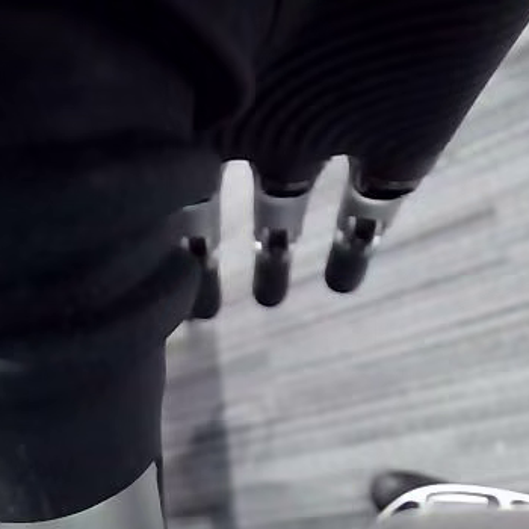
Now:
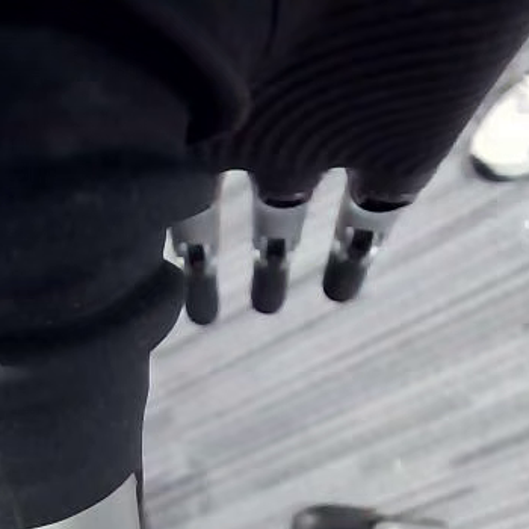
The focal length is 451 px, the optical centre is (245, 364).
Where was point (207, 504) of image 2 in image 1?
[292, 448]
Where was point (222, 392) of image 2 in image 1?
[323, 341]
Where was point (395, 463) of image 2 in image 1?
[497, 445]
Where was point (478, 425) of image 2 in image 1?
out of view
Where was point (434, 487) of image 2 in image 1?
out of view
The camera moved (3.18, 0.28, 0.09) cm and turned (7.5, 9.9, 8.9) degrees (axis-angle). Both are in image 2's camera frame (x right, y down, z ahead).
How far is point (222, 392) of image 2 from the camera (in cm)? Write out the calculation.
In image 1: (323, 341)
Lens distortion: small
Corrected for the turn = (323, 341) rotated by (-7.5, -9.9, -8.9) degrees = (245, 394)
Parallax in x = 245 - 222 = 23 px
Pixels from centre = 245 - 245 = 0 px
Depth = (focal length * move right - pixels from centre * move ahead) / parallax = (451 * 3.18 - 0 * 0.09) / 23 = (1434.18 - 0) / 23 = 1434.18 / 23 = 62.4 cm
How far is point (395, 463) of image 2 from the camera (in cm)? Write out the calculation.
In image 1: (497, 445)
Lens distortion: small
Corrected for the turn = (497, 445) rotated by (-7.5, -9.9, -8.9) degrees = (421, 466)
Parallax in x = 421 - 395 = 26 px
Pixels from centre = 421 - 245 = 176 px
Depth = (focal length * move right - pixels from centre * move ahead) / parallax = (451 * 3.18 - 176 * 0.09) / 26 = (1434.18 - 15.84) / 26 = 1418.34 / 26 = 54.6 cm
